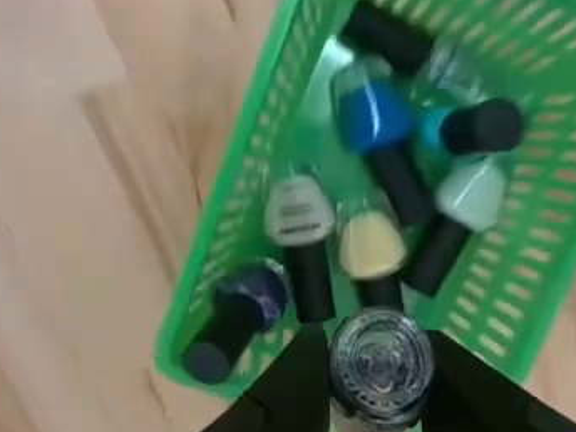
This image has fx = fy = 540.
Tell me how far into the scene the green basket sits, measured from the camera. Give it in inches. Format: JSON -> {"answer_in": 7.2}
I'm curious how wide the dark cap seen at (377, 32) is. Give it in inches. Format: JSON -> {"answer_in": 0.6}
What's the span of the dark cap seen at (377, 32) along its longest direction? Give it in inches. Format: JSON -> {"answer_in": 1.2}
